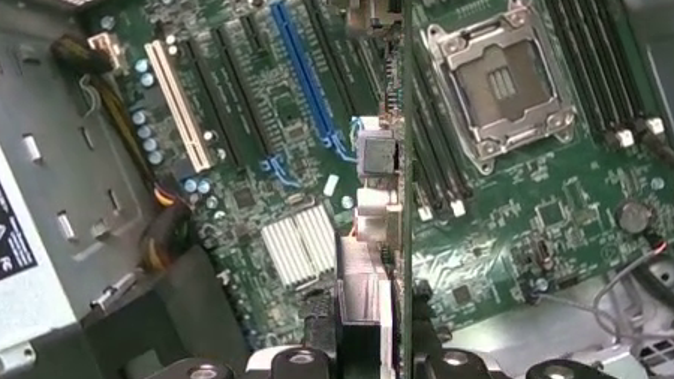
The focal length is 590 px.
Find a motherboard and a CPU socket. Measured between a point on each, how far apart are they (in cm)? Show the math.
Motherboard: pixel (249, 84), depth ≈ 38.0 cm
CPU socket: pixel (495, 65), depth ≈ 37.8 cm
Gap in the image plane ≈ 15.8 cm
Depth gap = 38.0 − 37.8 = 0.2 cm
Straight-line distance = √(gap in the image plane² + depth gap²) = √(15.8² + 0.2²) = 15.8 cm
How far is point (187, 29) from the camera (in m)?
0.378
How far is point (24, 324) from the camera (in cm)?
24.4
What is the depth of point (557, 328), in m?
0.402
